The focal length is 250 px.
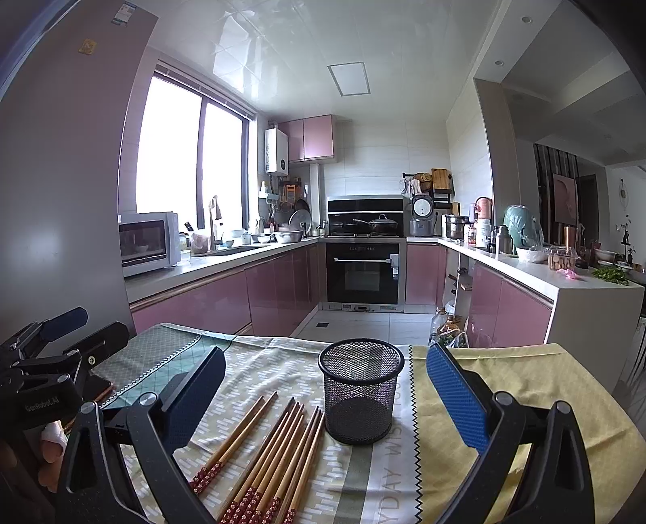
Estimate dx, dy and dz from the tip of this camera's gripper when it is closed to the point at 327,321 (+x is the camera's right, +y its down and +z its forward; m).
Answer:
(0.030, 0.377, 2.305)

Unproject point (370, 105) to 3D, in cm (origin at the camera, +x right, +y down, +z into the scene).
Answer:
(50.4, -190.8, 220.6)

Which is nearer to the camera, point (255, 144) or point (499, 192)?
point (499, 192)

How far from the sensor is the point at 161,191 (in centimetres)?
135.1

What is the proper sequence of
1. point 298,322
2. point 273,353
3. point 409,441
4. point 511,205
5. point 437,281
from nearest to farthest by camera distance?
point 409,441
point 273,353
point 511,205
point 298,322
point 437,281

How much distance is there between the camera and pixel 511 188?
1.391m

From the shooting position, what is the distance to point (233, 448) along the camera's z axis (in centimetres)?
21.6

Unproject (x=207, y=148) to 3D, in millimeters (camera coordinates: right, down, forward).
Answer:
(-1014, -1141, 1764)

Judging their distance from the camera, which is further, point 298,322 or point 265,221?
point 265,221

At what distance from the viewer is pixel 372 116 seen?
8.128ft

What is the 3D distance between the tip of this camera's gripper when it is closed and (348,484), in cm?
16.8

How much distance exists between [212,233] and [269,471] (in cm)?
171.9

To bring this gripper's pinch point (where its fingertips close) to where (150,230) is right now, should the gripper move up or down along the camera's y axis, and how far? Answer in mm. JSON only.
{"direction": "up", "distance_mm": 240}

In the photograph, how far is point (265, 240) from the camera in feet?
7.043

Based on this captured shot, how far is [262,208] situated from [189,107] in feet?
4.278

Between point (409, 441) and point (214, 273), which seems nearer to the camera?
point (409, 441)

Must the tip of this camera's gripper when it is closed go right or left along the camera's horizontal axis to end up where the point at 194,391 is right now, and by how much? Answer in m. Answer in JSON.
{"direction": "left", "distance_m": 0.050}

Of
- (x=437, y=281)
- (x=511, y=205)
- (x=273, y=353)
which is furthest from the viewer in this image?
(x=437, y=281)

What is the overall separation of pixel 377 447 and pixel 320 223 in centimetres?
291.6

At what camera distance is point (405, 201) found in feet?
8.857

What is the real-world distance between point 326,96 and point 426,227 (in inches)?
68.32

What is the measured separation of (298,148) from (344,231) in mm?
1163

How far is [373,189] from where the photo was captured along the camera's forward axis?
2.804 meters

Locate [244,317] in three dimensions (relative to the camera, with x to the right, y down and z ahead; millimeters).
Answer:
(-429, 208, 1280)

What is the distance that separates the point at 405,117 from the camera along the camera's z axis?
2.427 metres

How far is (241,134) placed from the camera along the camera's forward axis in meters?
2.234

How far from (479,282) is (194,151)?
2.212 m
